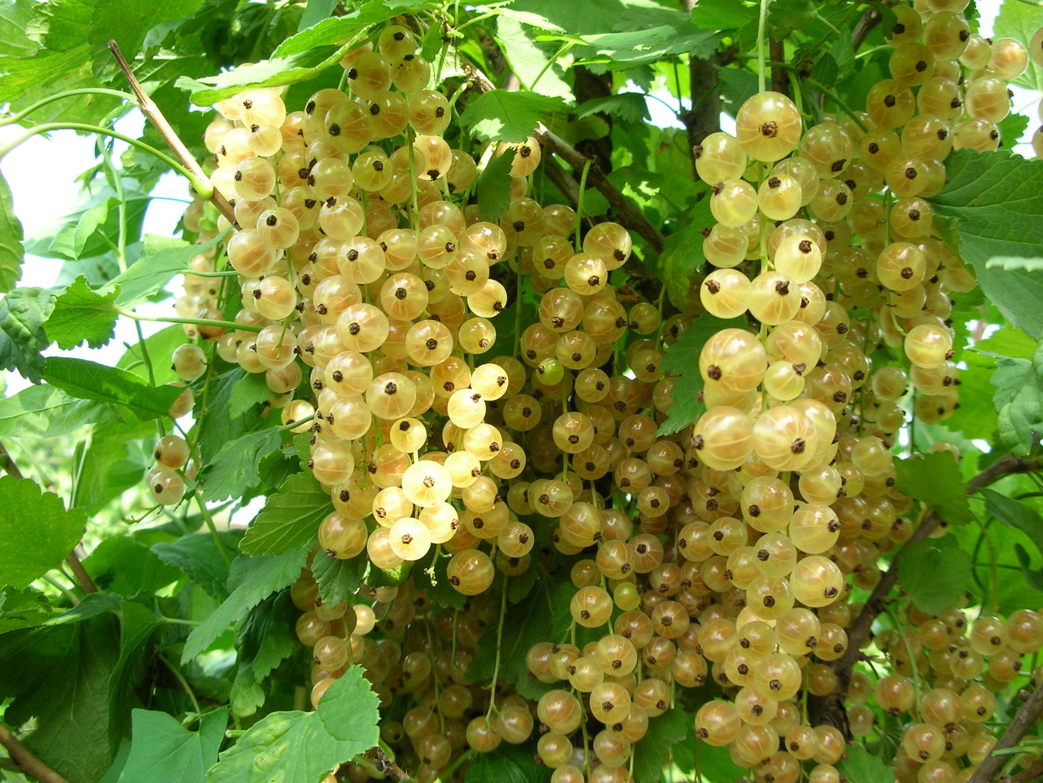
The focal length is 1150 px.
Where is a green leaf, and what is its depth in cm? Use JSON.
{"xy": [262, 73], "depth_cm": 20.0}
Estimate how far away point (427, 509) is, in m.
0.201
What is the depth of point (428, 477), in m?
0.197
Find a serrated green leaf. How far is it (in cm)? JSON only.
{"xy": [109, 386], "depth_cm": 24.9}
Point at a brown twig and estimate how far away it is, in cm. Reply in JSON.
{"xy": [594, 175], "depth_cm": 23.2}
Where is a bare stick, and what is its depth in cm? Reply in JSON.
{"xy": [169, 133], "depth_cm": 22.7}
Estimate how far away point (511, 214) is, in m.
0.224
